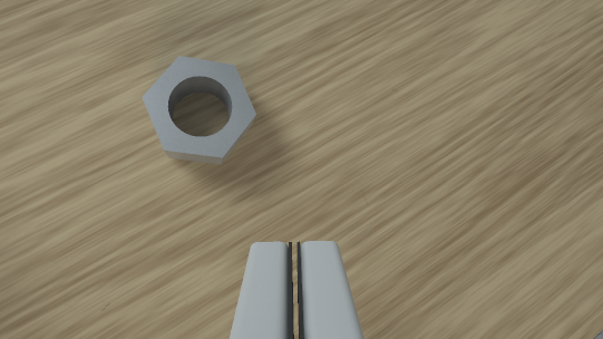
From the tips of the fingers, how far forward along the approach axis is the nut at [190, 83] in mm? 62 mm
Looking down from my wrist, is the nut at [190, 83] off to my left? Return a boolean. True
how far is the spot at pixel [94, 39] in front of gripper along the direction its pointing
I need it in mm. 77 mm
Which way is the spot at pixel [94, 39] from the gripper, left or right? Left
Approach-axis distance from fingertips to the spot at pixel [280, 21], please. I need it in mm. 96 mm
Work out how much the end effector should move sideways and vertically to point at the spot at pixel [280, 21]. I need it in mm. 5 mm to the left and 42 mm up
